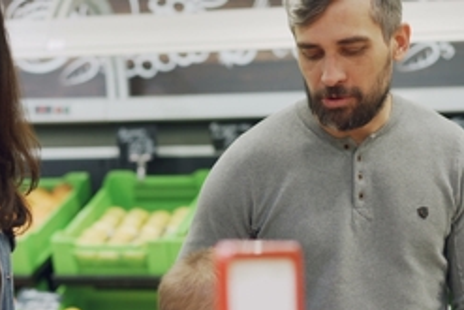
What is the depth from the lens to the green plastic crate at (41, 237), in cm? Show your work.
Opposite edges: (85, 171), (15, 277)
Real size across the line of sight ≈ 44.3 cm
Size in pixels = sqrt((85 - 15)^2 + (277 - 171)^2) = 127 px
Focal length ≈ 1360 px
Depth = focal length * real size / size in pixels = 1360 * 44.3 / 127 = 474.4 cm
